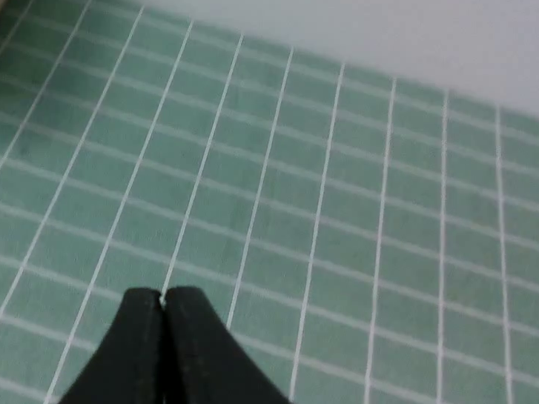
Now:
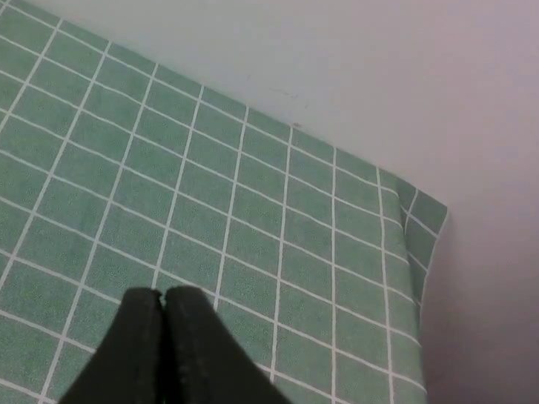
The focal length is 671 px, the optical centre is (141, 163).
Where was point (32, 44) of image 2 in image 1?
[167, 52]
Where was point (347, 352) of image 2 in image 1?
[521, 326]
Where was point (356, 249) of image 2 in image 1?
[528, 216]
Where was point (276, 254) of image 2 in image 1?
[437, 232]
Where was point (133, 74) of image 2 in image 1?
[268, 65]
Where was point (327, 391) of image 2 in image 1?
[500, 364]
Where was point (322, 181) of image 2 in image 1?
[485, 147]
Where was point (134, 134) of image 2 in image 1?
[275, 127]
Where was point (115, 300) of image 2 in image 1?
[272, 294]
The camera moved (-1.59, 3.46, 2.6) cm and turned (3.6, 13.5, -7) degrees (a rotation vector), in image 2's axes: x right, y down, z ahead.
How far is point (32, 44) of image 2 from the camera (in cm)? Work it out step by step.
Same point in image 1: (167, 52)
Lens distortion: small
With the camera's turn undone = (167, 52) rotated by (-3.6, -13.5, 7) degrees = (19, 88)
Shift in y = 88 - 44 = 44 px
Pixels from centre = 88 - 163 = -75 px
Depth = (focal length * move down - pixels from centre * move ahead) / shift = (671 * 3.46 - (-75) * 2.6) / 44 = (2321.66 - (-195)) / 44 = 2516.66 / 44 = 57.2 cm
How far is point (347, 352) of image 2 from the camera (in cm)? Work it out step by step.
Same point in image 1: (521, 326)
Lens distortion: small
With the camera's turn undone = (521, 326) rotated by (-3.6, -13.5, 7) degrees = (316, 387)
Shift in y = 387 - 352 = 35 px
Pixels from centre = 387 - 163 = 224 px
Depth = (focal length * move down - pixels from centre * move ahead) / shift = (671 * 3.46 - 224 * 2.6) / 35 = (2321.66 - 582.4) / 35 = 1739.26 / 35 = 49.7 cm
